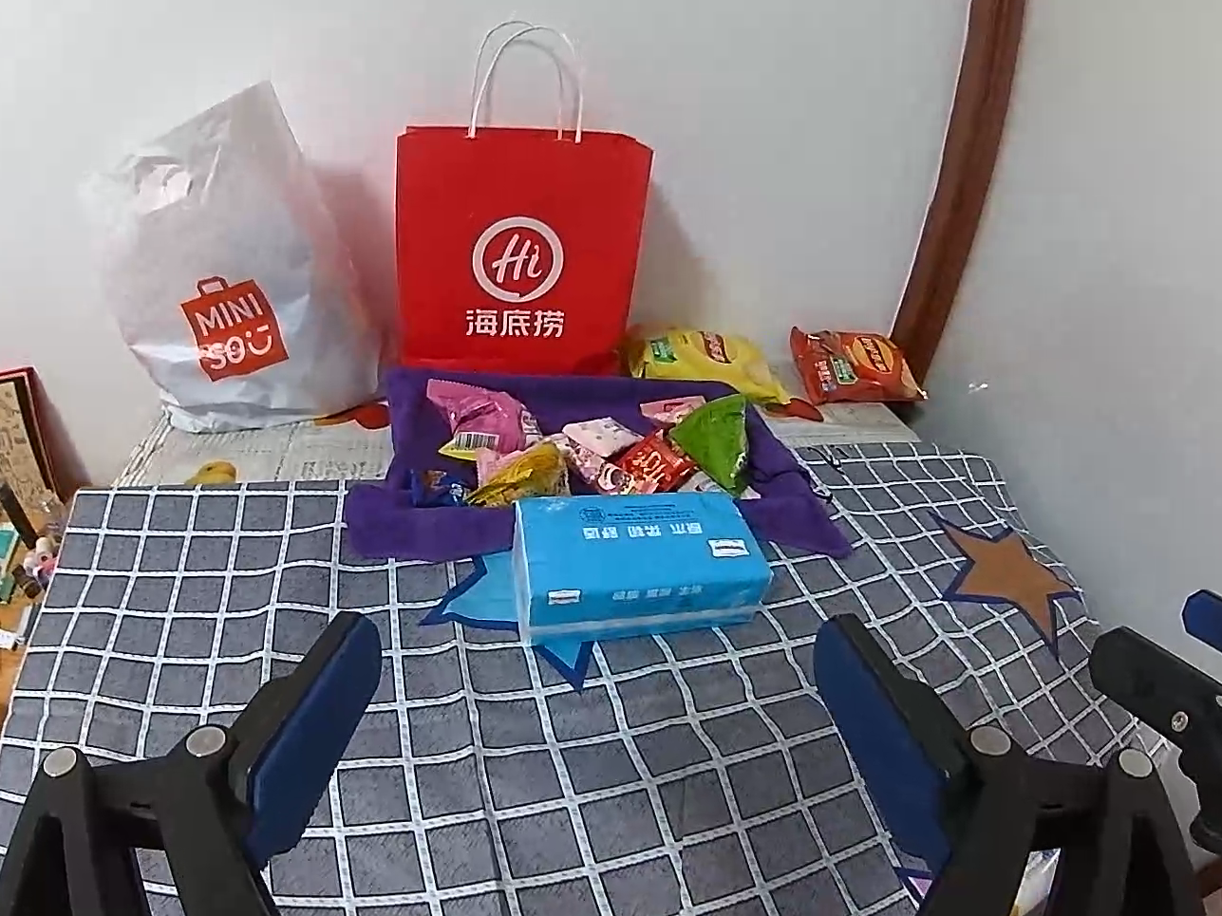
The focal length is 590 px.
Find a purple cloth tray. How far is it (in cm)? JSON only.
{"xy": [419, 522], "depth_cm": 38.8}
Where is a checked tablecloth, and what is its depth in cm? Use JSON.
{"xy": [571, 769], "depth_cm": 28.2}
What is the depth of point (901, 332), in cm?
77.8
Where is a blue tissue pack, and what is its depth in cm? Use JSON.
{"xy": [642, 565], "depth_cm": 34.7}
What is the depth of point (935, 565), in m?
0.45
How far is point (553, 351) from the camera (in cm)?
57.9
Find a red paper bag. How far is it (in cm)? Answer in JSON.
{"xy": [523, 252], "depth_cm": 51.6}
